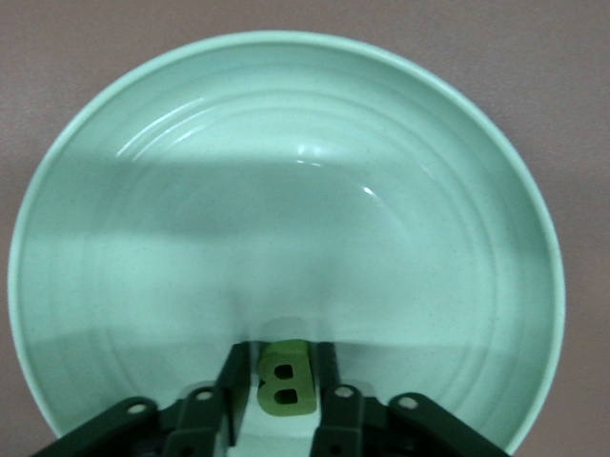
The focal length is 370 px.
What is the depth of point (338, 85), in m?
0.13
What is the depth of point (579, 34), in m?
0.13
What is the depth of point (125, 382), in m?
0.15
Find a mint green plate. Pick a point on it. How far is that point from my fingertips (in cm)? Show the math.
Where the fingertips would meet: pixel (282, 364), depth ≈ 16.4 cm
Mint green plate: pixel (286, 190), depth ≈ 14.3 cm
Ahead = object depth - fingertip depth = 14.3 - 16.4 = -2.1 cm
Right of the fingertips ≈ 0.3 cm
Down from the fingertips ≈ -7.5 cm
Distance = √(ahead² + right² + down²) = √((-2.1)² + 0.3² + (-7.5)²) = 7.8 cm
